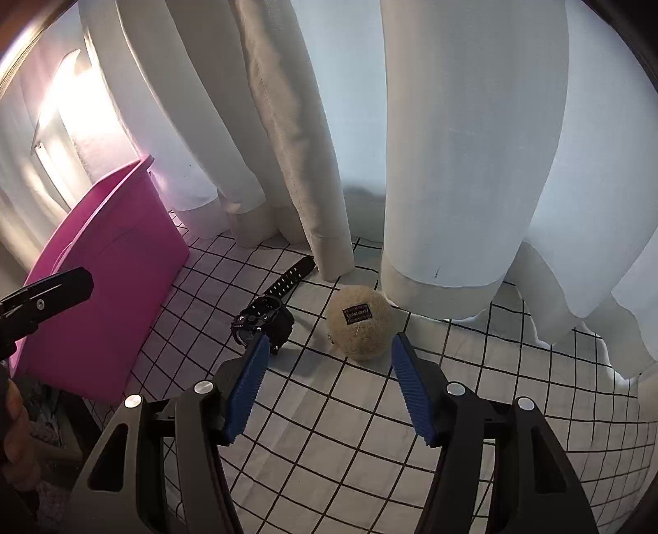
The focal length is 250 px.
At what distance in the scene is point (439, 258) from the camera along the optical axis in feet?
0.618

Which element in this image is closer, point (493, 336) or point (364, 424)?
point (364, 424)

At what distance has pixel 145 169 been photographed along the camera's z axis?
0.241m

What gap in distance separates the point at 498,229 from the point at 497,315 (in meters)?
0.132

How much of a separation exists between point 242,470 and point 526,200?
33.9 cm

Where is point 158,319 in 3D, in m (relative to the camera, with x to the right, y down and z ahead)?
(-0.261, 0.060, 0.317)

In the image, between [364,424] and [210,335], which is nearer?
[364,424]

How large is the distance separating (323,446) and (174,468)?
7.19 inches

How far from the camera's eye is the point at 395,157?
0.505 ft

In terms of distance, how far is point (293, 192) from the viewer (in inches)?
9.28

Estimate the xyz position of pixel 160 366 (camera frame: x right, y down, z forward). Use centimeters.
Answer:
(-22.7, 11.5, 27.0)

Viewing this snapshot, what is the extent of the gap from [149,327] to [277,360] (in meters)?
0.224

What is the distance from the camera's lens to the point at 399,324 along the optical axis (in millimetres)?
258

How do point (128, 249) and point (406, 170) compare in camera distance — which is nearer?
point (406, 170)

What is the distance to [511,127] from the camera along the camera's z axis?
0.099 meters

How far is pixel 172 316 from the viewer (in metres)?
0.316

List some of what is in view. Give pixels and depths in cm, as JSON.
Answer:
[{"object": "beige fluffy pom-pom", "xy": [361, 323], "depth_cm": 22.1}]

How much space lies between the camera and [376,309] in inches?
9.05
